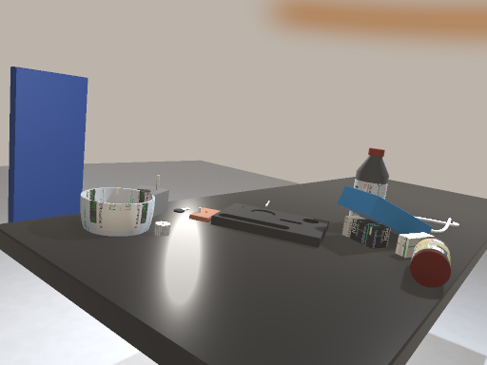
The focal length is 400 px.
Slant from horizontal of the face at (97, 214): 87 degrees
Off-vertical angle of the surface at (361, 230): 0 degrees
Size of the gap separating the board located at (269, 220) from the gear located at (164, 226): 94 mm
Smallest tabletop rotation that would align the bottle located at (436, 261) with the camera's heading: 25 degrees
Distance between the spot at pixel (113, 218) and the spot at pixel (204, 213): 199 mm
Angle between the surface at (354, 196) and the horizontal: 69 degrees
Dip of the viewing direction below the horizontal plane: 10 degrees
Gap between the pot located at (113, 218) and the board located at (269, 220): 104 mm
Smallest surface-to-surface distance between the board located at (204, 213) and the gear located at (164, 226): 93 mm
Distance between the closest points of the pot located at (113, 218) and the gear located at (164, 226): 10 mm
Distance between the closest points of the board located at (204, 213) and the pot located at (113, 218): 81 mm
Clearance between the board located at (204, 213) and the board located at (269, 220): 9 mm
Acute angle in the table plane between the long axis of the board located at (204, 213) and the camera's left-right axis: 73 degrees
